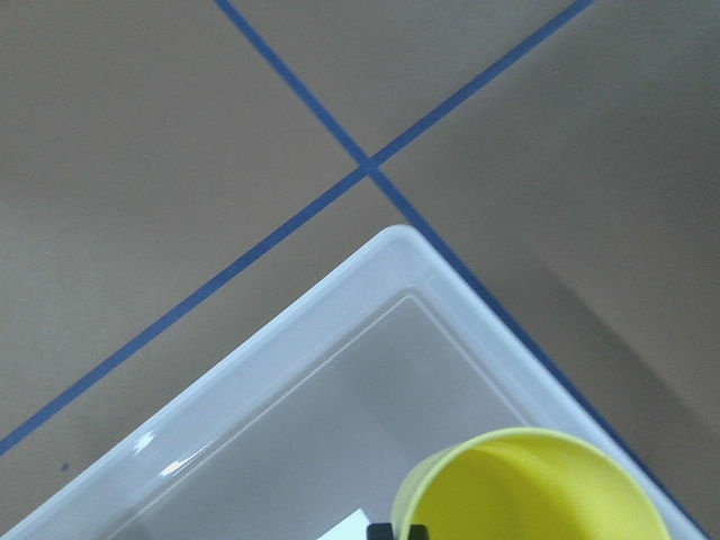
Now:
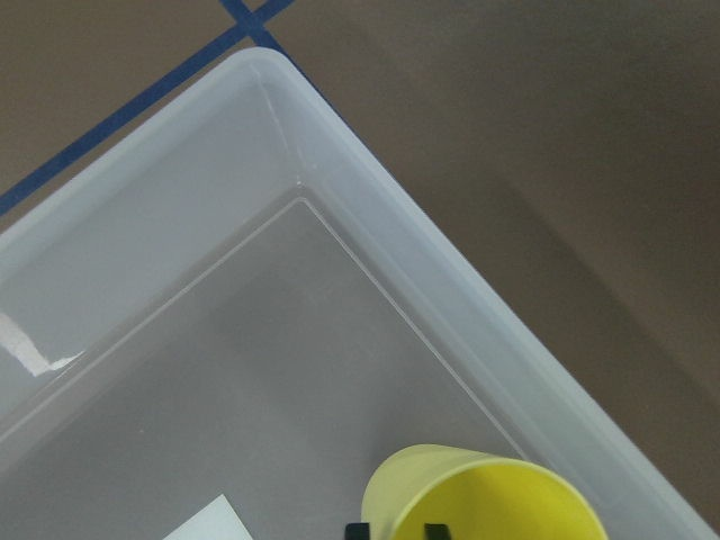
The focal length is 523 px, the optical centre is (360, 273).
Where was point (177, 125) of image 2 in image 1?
[348, 272]
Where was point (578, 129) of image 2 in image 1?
[616, 241]
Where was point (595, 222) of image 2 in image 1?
[631, 312]
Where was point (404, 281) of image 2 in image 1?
[487, 358]
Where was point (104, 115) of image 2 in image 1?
[268, 234]
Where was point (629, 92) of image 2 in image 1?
[655, 212]
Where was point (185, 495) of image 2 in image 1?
[333, 508]
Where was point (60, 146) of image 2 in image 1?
[238, 257]
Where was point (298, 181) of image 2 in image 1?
[408, 284]
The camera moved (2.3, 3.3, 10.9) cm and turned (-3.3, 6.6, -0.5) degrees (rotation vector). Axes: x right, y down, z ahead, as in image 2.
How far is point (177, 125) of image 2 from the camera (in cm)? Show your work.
Match in image 1: (348, 272)
Lens distortion: small
Without the rotation = (348, 272) rotated by (3.3, -6.6, 0.5) degrees = (287, 241)
Parallax in y = 241 - 125 = 116 px
Pixels from centre = 241 - 273 = -32 px
Depth = (focal length * move down - pixels from centre * move ahead) / parallax = (523 * 3.3 - (-32) * 10.9) / 116 = (1725.9 - (-348.8)) / 116 = 2074.7 / 116 = 17.9 cm
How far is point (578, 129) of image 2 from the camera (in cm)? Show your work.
Match in image 1: (616, 241)
Lens distortion: small
Without the rotation = (616, 241) rotated by (3.3, -6.6, 0.5) degrees = (546, 215)
Parallax in y = 215 - 129 = 86 px
Pixels from centre = 215 - 273 = -58 px
Depth = (focal length * move down - pixels from centre * move ahead) / parallax = (523 * 3.3 - (-58) * 10.9) / 86 = (1725.9 - (-632.2)) / 86 = 2358.1 / 86 = 27.4 cm
